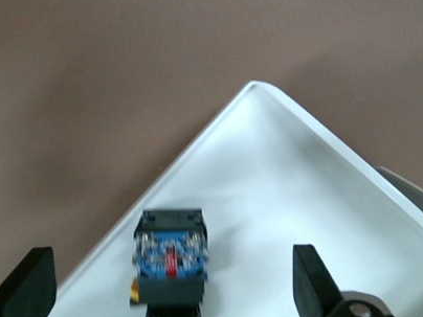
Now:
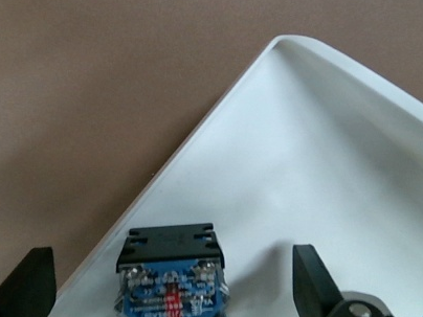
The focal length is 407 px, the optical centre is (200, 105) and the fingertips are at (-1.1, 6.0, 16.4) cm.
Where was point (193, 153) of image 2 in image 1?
[189, 160]
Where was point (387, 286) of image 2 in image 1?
[331, 258]
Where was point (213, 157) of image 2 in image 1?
[204, 162]
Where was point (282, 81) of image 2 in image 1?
[255, 113]
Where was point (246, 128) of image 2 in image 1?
[229, 144]
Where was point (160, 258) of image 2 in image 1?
[163, 230]
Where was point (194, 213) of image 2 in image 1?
[189, 200]
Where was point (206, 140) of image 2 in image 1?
[199, 151]
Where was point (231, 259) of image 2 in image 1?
[212, 233]
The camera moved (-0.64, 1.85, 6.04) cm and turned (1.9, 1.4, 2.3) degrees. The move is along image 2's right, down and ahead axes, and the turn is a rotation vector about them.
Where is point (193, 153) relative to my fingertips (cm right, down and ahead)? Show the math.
In image 1: (189, 160)
Lens distortion: small
With the camera's turn undone = (189, 160) rotated by (-1.9, -1.4, -2.3) degrees = (181, 174)
Shift in y = 174 - 153 = 21 px
Pixels from centre = 174 - 105 = 69 px
Depth = (focal length * move down - pixels from centre * move ahead) / shift = (407 * 1.85 - 69 * 6.04) / 21 = (752.95 - 416.76) / 21 = 336.19 / 21 = 16.0 cm
Right of the camera = (x - centre x) * depth / focal length = (193 - 200) * 16.0 / 407 = -0.3 cm
Down from the camera = (y - centre y) * depth / focal length = (153 - 105) * 16.0 / 407 = 1.9 cm
Offset = (right, down, depth) - fingertips = (-0.3, 1.9, 16.0) - (-1.1, 6.0, 16.4) = (0.8, -4.1, -0.4) cm
Would the fingertips close on that exact spot? no
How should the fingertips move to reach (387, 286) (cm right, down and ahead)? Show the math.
In image 1: (331, 258)
Lens distortion: small
With the camera's turn undone = (331, 258) rotated by (-1.9, -1.4, -2.3) degrees = (328, 267)
Shift in x = 328 - 387 = -59 px
Pixels from centre = 328 - 200 = 128 px
Depth = (focal length * move right - pixels from centre * move ahead) / shift = (407 * (-0.64) - 128 * 6.04) / (-59) = (-260.48 - 773.12) / (-59) = -1033.6 / (-59) = 17.5 cm
Right of the camera ≈ 8.2 cm
Down from the camera ≈ 7.9 cm
Offset = (right, down, depth) - fingertips = (8.2, 7.9, 17.5) - (-1.1, 6.0, 16.4) = (9.3, 1.9, 1.1) cm
Would the fingertips close on that exact spot? no
